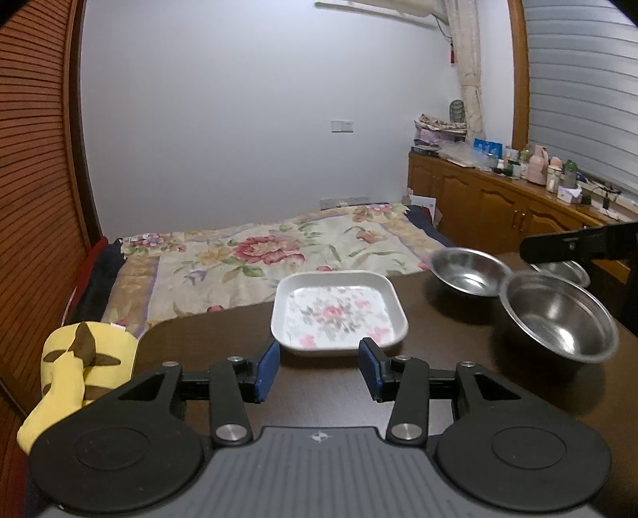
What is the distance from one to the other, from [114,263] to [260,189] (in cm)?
131.3

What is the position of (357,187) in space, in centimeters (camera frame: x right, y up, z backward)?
(28.1, 71.5, -228.4)

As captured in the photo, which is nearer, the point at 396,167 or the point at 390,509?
the point at 390,509

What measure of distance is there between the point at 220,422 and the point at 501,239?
182.4 centimetres

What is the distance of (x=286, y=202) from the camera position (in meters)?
2.170

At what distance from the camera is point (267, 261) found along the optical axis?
1072 mm

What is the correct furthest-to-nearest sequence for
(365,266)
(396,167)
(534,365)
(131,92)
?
(396,167)
(131,92)
(365,266)
(534,365)

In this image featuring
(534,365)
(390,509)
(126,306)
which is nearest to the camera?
(390,509)

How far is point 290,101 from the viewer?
181.0 centimetres

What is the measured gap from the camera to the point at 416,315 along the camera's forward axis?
1.189 ft

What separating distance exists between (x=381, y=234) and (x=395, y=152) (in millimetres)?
1290

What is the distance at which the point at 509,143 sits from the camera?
1.662m

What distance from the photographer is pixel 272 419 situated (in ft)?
0.778

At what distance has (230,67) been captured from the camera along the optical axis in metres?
1.554

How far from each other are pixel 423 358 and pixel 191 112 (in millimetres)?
2042

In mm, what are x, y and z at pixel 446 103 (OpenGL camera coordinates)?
(1071, 1509, -2089)

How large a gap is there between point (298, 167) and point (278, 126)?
0.343m

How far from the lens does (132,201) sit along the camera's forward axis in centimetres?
177.1

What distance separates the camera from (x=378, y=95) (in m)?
1.944

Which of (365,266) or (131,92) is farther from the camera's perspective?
(131,92)

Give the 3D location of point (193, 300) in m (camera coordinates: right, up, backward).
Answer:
(-0.398, -0.072, -0.849)

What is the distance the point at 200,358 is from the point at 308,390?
127mm

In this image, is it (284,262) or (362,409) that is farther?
(284,262)
